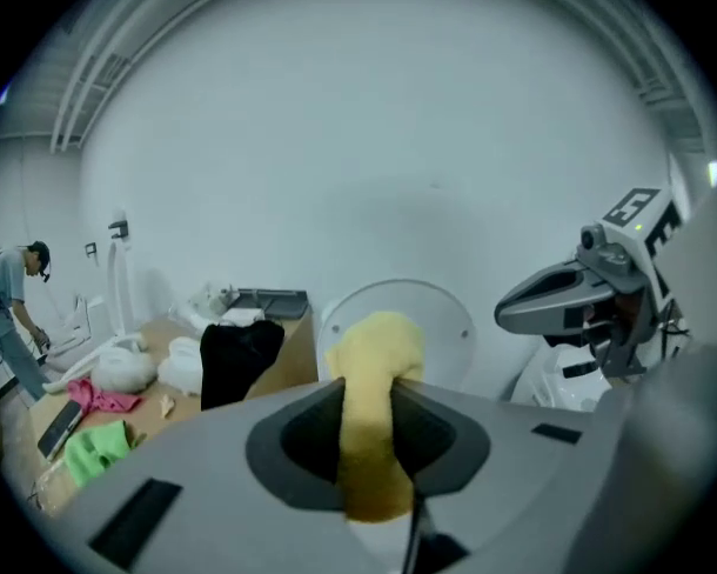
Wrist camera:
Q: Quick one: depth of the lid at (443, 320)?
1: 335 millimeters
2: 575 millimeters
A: 1
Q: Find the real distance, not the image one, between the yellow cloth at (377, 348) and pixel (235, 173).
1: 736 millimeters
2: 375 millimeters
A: 1
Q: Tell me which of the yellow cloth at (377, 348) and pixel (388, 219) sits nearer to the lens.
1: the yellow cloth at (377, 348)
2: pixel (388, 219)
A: 1
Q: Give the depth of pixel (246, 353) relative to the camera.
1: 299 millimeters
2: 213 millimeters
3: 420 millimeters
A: 1
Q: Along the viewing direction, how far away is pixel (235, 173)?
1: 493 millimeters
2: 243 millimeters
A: 1
